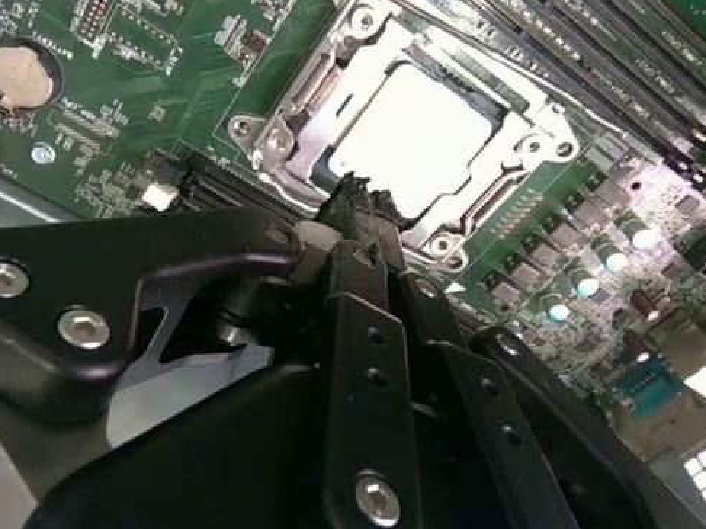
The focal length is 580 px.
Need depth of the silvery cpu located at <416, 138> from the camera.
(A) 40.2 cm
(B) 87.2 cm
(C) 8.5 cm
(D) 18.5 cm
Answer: (D) 18.5 cm
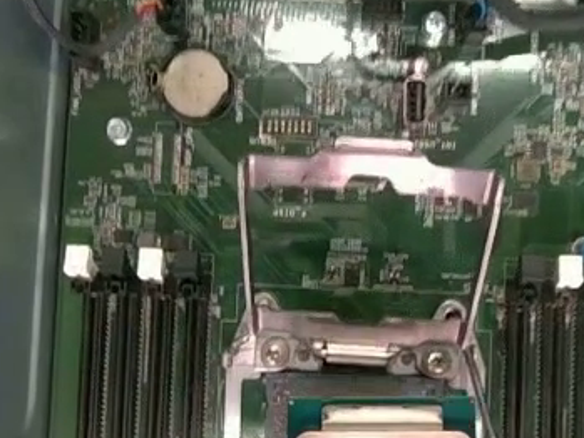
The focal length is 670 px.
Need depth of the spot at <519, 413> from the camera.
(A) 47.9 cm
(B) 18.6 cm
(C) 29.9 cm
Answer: (B) 18.6 cm
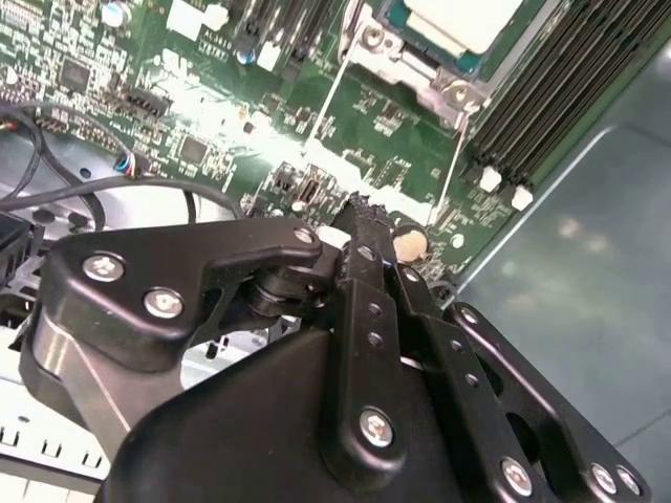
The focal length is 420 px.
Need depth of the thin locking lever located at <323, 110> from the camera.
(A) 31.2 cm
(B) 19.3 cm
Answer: (B) 19.3 cm
